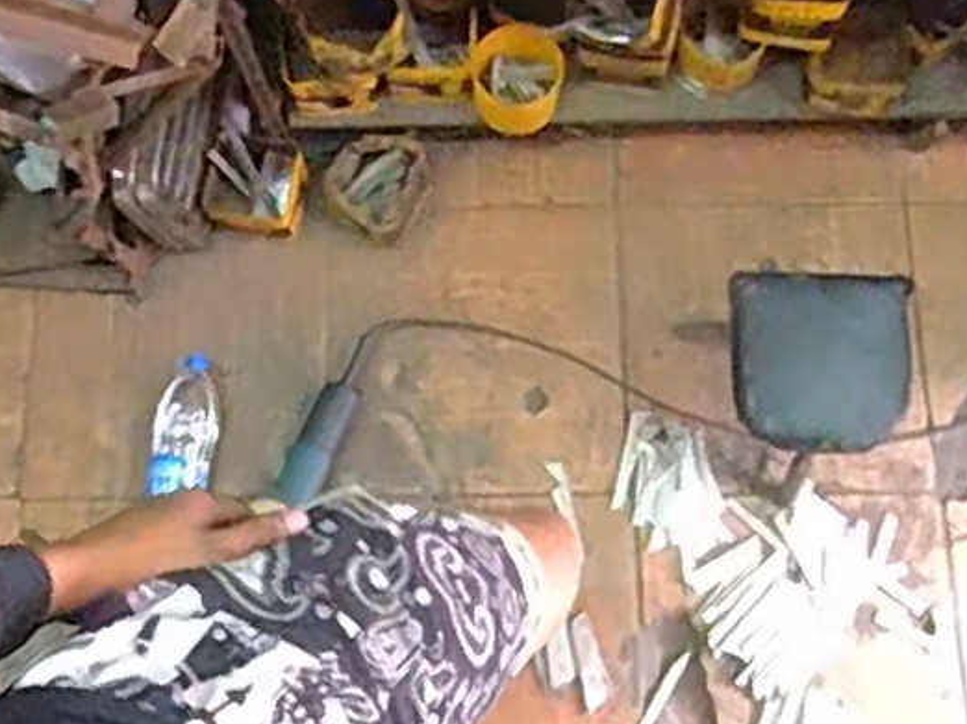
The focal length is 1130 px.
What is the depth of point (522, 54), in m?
1.432
